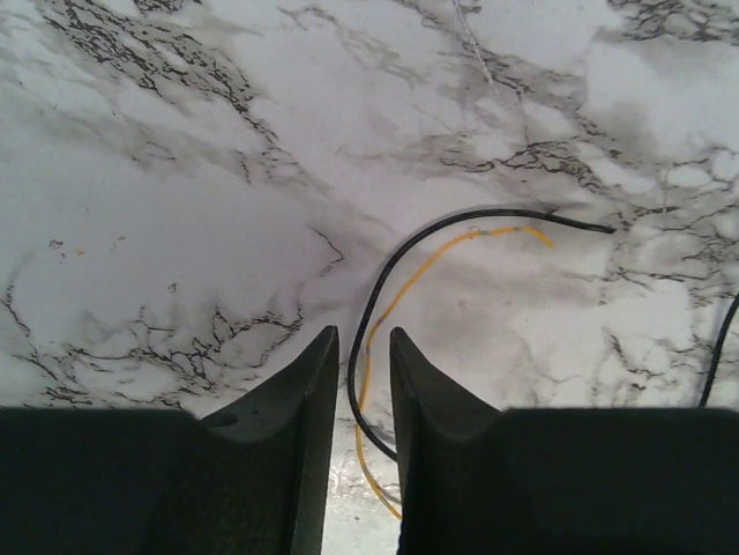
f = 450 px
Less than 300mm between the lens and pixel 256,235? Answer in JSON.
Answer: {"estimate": true}
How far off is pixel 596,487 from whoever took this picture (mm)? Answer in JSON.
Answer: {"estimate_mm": 30}
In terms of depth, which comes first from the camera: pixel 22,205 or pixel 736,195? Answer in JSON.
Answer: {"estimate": "pixel 22,205"}
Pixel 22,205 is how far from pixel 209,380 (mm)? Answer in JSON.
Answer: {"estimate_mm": 83}
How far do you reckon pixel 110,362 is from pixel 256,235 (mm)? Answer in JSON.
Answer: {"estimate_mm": 66}
